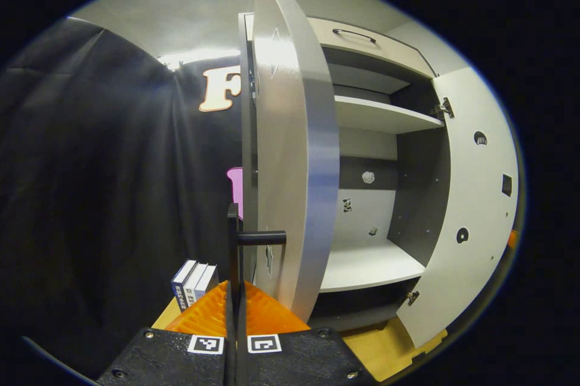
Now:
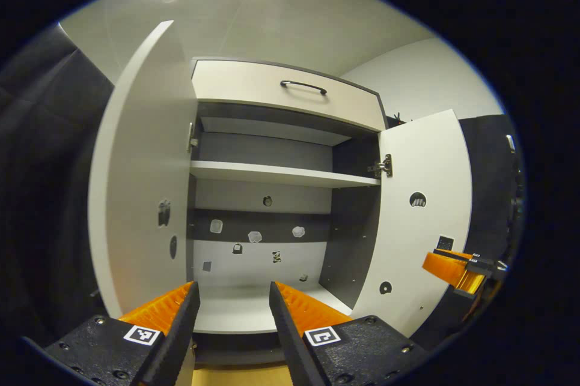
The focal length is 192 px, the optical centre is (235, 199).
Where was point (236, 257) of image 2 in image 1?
hidden
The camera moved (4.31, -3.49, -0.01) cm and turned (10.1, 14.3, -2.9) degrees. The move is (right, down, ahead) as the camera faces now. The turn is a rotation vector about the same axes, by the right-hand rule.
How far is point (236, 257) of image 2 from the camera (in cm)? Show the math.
Match in image 1: hidden, so can't triangulate
Depth by eye ≈ 35.2 cm
